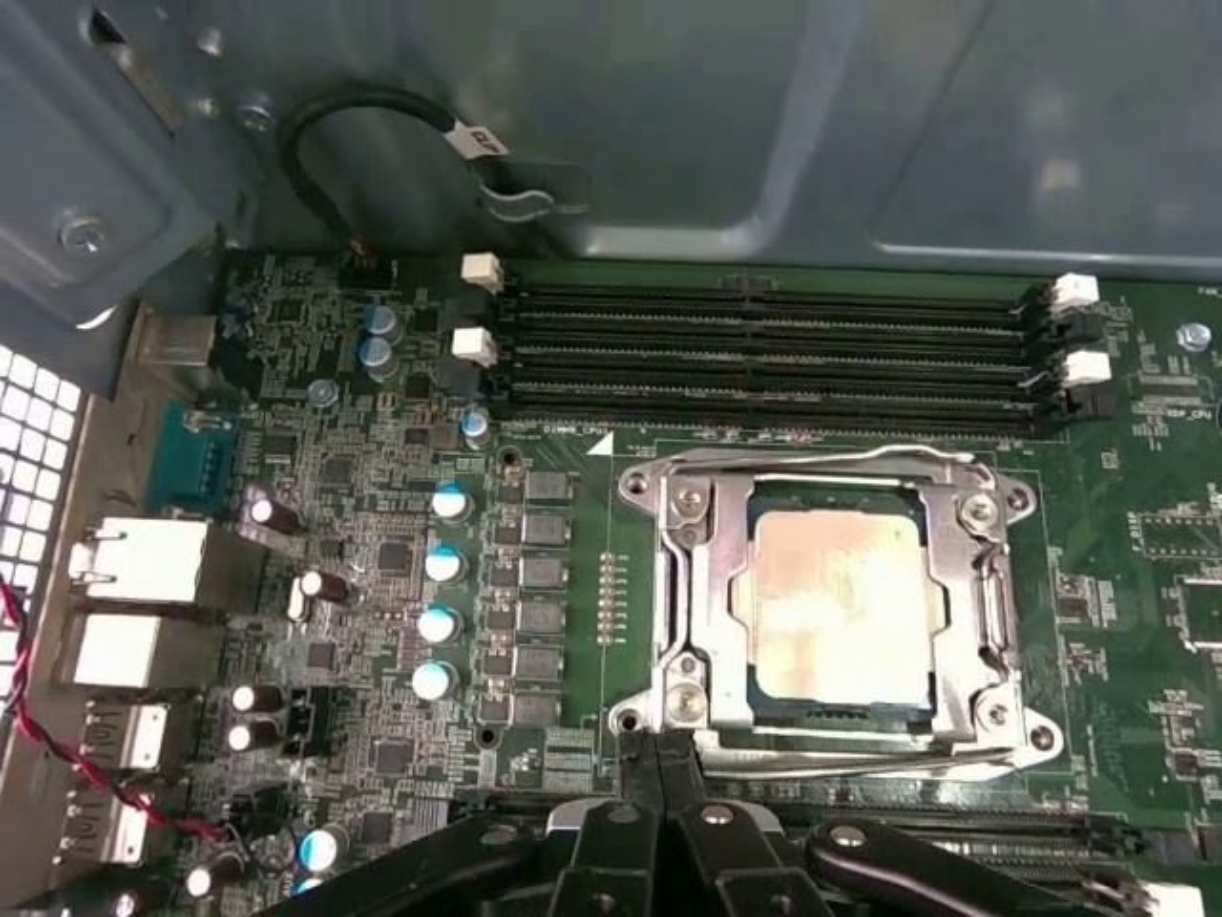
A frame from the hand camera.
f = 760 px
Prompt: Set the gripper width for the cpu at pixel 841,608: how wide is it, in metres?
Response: About 0.044 metres, judging by the image.

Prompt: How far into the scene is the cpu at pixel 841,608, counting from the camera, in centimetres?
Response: 17.2 centimetres or so.

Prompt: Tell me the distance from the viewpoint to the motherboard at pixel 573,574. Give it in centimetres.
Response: I'd estimate 18.2 centimetres.

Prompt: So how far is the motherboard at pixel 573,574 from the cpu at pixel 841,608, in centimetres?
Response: About 6.2 centimetres, straight-line.

